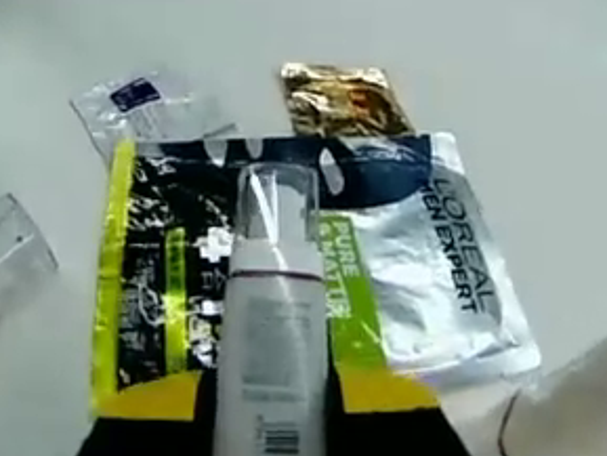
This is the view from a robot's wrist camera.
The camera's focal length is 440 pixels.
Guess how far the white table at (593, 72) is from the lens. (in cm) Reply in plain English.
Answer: The distance between the camera and the white table at (593, 72) comes out to 31.9 cm.
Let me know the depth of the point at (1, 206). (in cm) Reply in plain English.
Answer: In this image, the depth of the point at (1, 206) is roughly 12.7 cm.
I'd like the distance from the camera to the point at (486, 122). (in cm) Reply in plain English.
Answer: Along the camera's viewing axis, the point at (486, 122) is 23.7 cm out.
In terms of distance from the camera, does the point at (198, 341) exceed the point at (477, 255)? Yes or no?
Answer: No.
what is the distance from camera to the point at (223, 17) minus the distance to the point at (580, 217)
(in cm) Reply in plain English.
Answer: How much farther the point at (223, 17) is than the point at (580, 217) from the camera: 6.1 cm.
